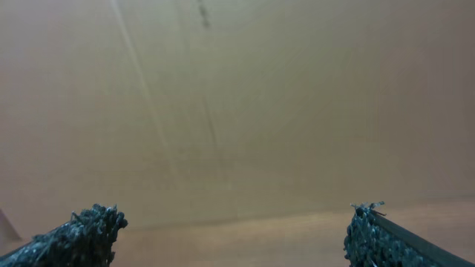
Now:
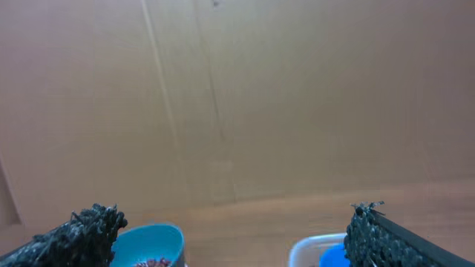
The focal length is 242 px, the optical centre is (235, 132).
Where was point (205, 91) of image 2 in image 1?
[200, 118]
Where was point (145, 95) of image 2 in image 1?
[135, 121]
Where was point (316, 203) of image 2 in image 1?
[316, 225]
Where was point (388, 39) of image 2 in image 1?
[398, 67]
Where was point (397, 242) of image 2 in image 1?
on the gripper
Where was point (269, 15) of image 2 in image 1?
[268, 39]
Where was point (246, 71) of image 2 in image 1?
[244, 98]
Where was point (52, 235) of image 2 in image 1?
on the gripper
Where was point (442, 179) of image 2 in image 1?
[437, 200]
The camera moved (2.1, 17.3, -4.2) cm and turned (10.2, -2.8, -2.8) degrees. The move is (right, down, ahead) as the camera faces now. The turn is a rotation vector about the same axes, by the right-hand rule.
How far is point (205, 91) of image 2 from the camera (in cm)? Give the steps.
In image 1: (200, 118)
Lens distortion: small
Without the rotation = (200, 118) rotated by (-10.2, 2.8, 2.8) degrees = (212, 160)
Shift in y = 160 - 91 = 69 px
Pixels from centre = 160 - 132 = 28 px
Depth = (focal length * move down - pixels from centre * move ahead) / shift = (242 * 17.3 - 28 * (-4.2)) / 69 = (4186.6 - (-117.6)) / 69 = 4304.2 / 69 = 62.4 cm
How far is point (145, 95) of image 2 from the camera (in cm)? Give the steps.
In image 1: (135, 121)
Lens distortion: small
Without the rotation = (135, 121) rotated by (-10.2, 2.8, 2.8) degrees = (148, 160)
Shift in y = 160 - 95 = 65 px
Pixels from centre = 160 - 132 = 28 px
Depth = (focal length * move down - pixels from centre * move ahead) / shift = (242 * 17.3 - 28 * (-4.2)) / 65 = (4186.6 - (-117.6)) / 65 = 4304.2 / 65 = 66.2 cm
